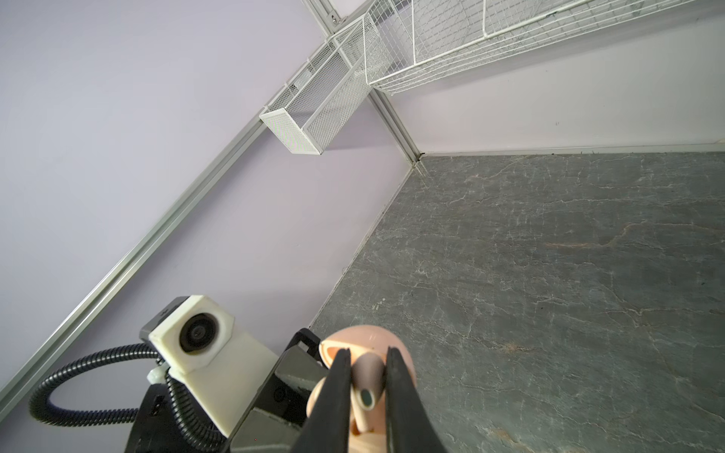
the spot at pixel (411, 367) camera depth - 10.7 centimetres
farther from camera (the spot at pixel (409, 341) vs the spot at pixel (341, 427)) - the spot at pixel (409, 341)
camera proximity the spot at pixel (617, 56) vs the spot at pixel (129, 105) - the spot at pixel (617, 56)
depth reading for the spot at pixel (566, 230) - 41.3 centimetres
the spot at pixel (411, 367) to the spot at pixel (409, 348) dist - 38.7 centimetres
